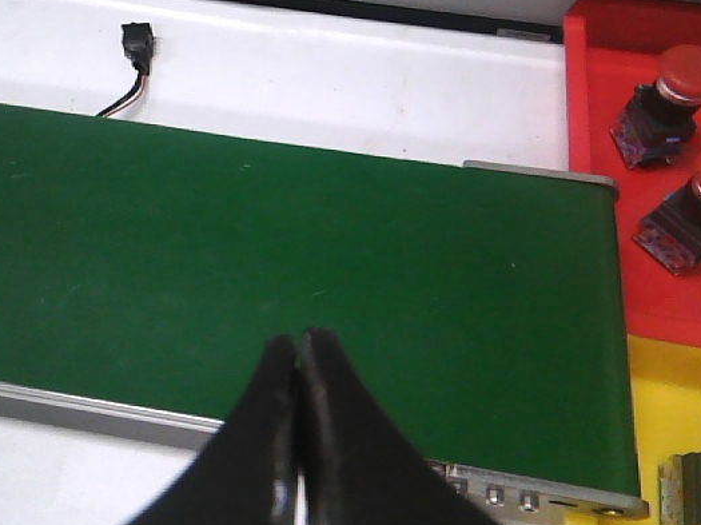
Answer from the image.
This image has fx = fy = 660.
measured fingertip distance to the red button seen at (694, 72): 33.8 cm
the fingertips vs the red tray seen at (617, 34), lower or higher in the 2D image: lower
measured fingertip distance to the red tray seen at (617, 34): 43.2 cm
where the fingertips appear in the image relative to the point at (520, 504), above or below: above
